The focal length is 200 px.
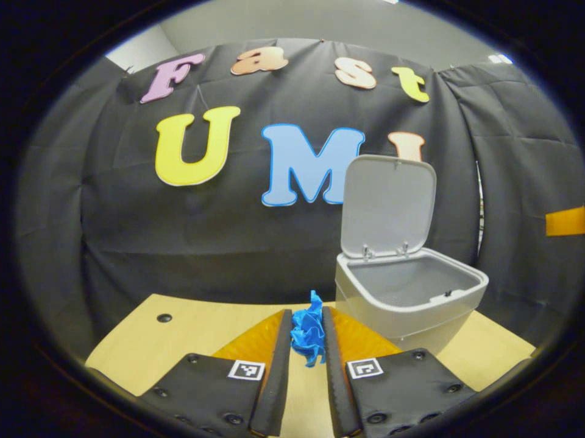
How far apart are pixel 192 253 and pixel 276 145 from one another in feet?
1.873

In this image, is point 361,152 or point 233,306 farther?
point 361,152

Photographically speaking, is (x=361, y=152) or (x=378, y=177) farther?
(x=361, y=152)

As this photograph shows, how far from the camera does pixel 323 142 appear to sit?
2.261ft

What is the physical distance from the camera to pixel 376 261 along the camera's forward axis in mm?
366

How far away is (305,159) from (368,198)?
41.7 cm

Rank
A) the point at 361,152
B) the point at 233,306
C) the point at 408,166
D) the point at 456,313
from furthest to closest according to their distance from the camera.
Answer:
the point at 361,152 → the point at 233,306 → the point at 408,166 → the point at 456,313

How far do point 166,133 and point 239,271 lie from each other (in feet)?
2.345

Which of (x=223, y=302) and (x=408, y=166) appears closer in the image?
(x=408, y=166)

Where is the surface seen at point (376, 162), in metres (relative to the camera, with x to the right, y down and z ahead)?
(0.155, -0.120, 0.324)

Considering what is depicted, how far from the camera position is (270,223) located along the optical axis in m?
0.709

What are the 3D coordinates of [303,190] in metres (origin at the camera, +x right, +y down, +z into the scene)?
(0.038, -0.118, 0.705)

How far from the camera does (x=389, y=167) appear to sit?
32.7 cm

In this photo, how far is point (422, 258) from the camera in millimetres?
361

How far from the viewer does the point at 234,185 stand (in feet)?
2.231

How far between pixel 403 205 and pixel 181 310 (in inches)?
30.99

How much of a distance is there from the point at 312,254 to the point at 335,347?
0.671 meters

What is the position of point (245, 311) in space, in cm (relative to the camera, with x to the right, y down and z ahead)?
(-17.0, 36.7, 59.9)

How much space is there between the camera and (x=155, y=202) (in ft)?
2.112

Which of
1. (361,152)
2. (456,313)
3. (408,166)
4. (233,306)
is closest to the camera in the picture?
(456,313)

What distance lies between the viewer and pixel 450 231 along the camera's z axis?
0.737m

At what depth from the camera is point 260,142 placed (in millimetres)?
669

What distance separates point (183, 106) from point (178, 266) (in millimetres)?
773
